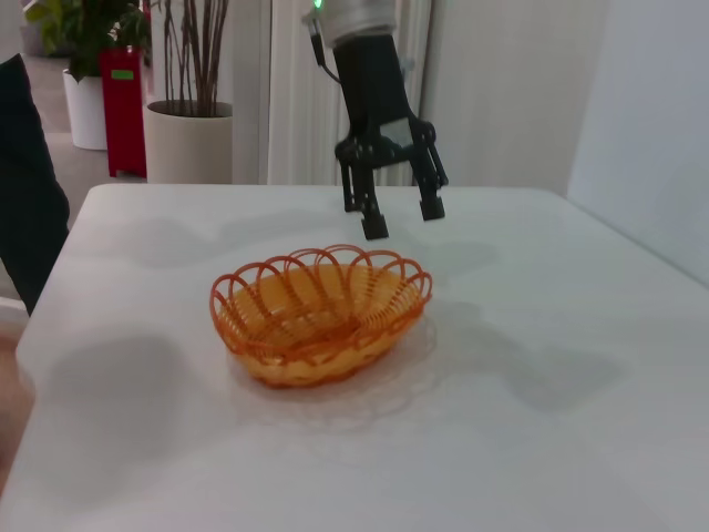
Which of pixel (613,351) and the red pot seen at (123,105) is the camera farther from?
red pot seen at (123,105)
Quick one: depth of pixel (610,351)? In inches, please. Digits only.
19.9
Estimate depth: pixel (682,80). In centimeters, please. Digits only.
67.7
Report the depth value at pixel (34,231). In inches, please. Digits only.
49.5
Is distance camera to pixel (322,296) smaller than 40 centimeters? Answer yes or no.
No
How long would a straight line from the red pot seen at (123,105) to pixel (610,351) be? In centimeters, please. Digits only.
312.1
